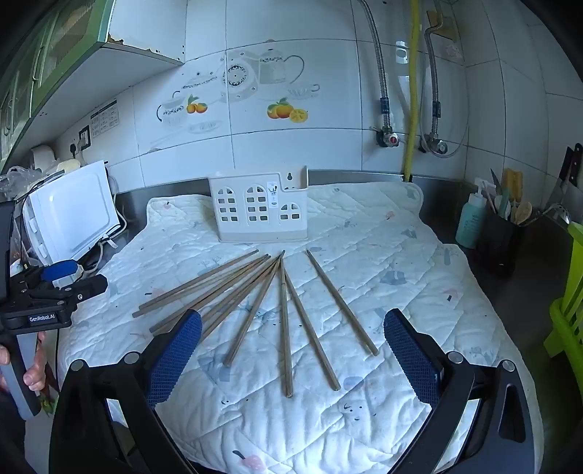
Is the spot at 158,115 further away from the camera than the spot at 122,261? yep
I need the actual distance from the spot at 122,261 to the spot at 300,88, not the on-screen one. roughly 58.5 centimeters
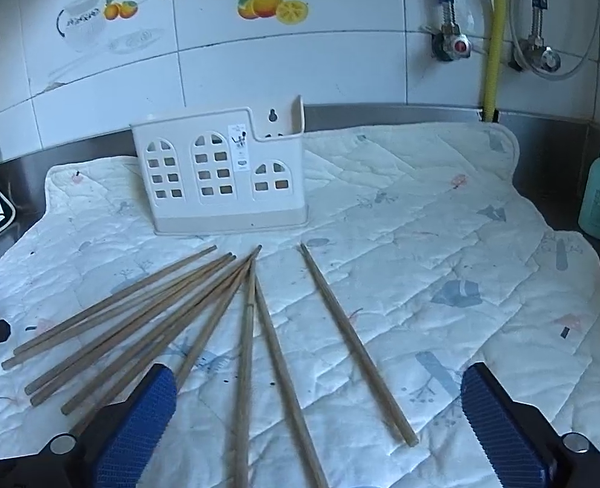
Is the spot at 207,360 further away from the camera than the spot at 359,461? yep
I need the actual distance from the spot at 207,360 to the spot at 359,461, not the on-screen one. roughly 13.0 centimeters
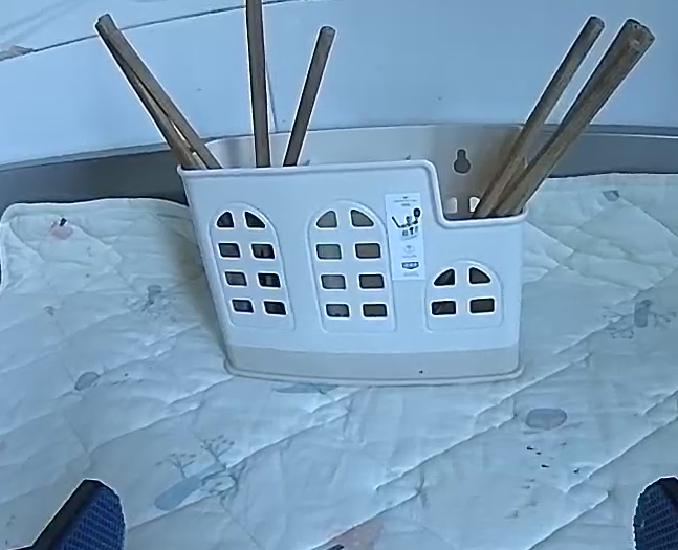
Is the spot at 505,221 further away from the camera than the spot at 649,107? nope
I need the actual distance from the spot at 283,512 to the spot at 461,426, not the on-screen one. roughly 11.0 centimeters
